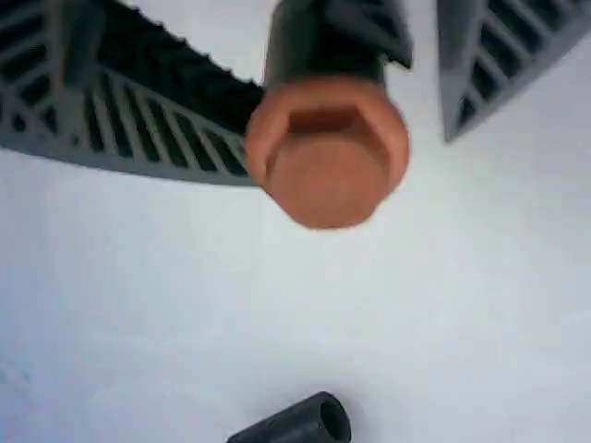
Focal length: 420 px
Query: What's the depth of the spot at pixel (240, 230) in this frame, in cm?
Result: 24.8cm
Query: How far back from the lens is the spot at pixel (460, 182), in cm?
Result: 29.0cm
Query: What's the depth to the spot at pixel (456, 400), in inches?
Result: 9.2in
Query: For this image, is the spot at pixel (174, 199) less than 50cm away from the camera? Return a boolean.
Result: True
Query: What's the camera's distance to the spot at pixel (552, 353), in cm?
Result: 25.5cm
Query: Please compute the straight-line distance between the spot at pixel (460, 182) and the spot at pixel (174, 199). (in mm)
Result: 191mm
